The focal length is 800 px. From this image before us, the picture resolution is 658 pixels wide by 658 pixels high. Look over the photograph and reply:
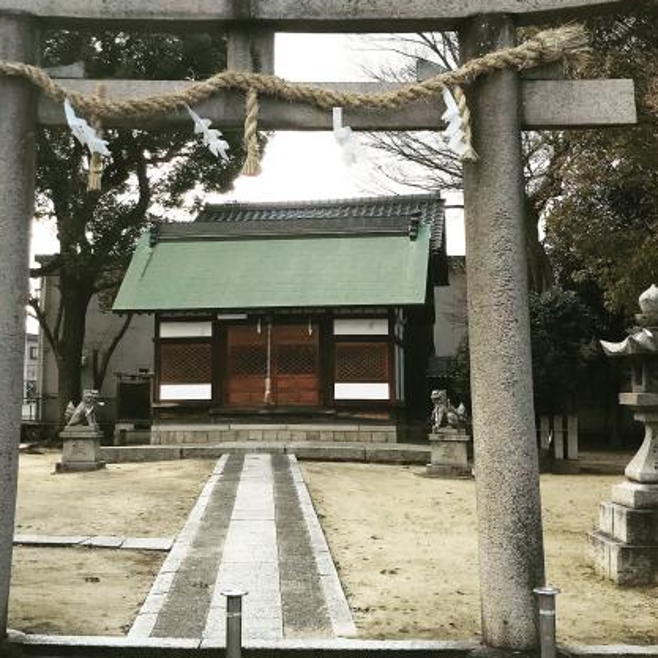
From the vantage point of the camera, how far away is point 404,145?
25.2 m

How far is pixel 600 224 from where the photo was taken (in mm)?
18455

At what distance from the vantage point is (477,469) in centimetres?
550

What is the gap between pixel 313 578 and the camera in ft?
25.3

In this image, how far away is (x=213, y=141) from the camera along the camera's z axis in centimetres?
529

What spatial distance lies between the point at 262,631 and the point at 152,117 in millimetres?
3799

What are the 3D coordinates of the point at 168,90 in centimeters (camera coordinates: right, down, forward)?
(-113, -167, 554)

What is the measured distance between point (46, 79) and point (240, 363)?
16820 millimetres

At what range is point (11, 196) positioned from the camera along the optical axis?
5380 millimetres

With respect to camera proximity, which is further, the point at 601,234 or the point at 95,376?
the point at 95,376

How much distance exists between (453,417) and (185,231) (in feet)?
36.5

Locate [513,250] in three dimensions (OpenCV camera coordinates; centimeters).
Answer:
(122, -52, 536)

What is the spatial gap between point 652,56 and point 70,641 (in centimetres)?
1332

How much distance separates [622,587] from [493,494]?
377 cm

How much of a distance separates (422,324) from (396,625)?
19190mm

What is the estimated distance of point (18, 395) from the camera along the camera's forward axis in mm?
5334

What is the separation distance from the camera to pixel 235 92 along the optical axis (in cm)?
556

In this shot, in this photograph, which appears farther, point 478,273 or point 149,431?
point 149,431

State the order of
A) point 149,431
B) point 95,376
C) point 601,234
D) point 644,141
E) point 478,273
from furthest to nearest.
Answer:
point 95,376 > point 149,431 > point 601,234 > point 644,141 > point 478,273

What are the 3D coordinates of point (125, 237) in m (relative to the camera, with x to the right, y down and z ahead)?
(-6.87, -3.08, 26.68)

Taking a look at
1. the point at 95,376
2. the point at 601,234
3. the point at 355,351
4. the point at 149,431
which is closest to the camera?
the point at 601,234

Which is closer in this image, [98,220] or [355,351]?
[355,351]

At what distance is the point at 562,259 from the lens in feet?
89.5
